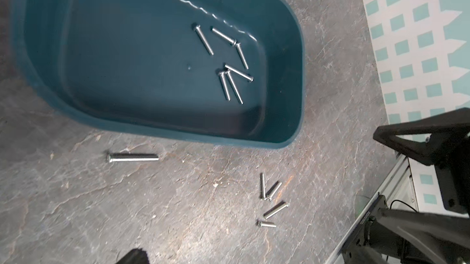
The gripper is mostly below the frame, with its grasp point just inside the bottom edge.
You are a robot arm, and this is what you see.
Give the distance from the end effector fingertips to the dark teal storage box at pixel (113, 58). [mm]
195
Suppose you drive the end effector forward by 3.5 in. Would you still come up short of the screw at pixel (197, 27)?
yes
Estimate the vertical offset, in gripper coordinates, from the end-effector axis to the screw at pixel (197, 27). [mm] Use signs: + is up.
83
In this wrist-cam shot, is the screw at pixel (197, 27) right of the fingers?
no
